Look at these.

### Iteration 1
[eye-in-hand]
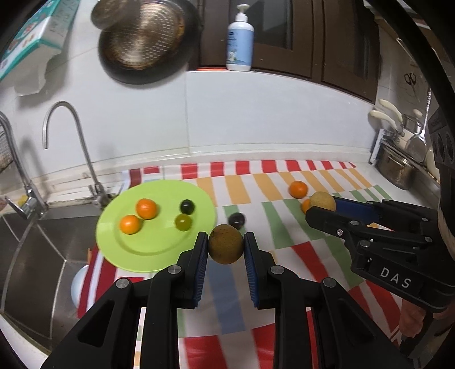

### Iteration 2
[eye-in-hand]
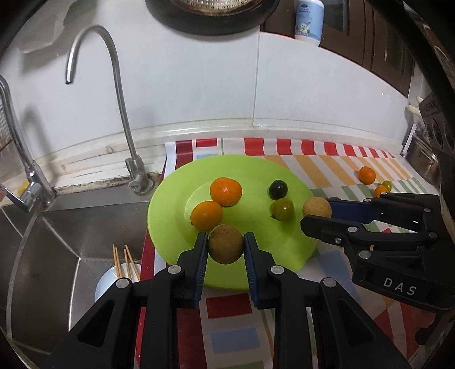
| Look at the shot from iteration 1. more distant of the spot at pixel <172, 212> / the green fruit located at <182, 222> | spot at pixel <172, 212> |

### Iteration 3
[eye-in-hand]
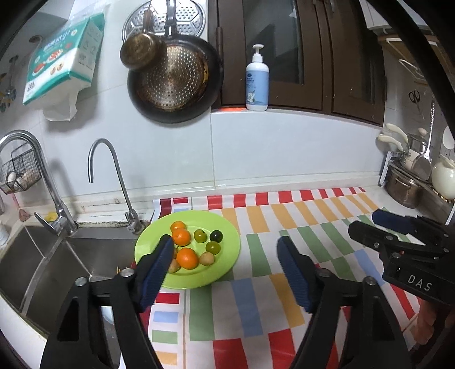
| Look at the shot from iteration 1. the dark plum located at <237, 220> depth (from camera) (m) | 0.28 |
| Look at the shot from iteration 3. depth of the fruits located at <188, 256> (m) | 0.29 |
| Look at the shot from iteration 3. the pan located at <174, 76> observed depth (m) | 0.30 |
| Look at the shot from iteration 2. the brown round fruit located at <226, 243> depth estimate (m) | 0.11 |
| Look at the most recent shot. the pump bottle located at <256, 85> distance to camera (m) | 0.38 |
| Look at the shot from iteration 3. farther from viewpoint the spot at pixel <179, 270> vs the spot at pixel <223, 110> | spot at pixel <223, 110> |
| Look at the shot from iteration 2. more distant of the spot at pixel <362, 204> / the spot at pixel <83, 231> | spot at pixel <83, 231> |
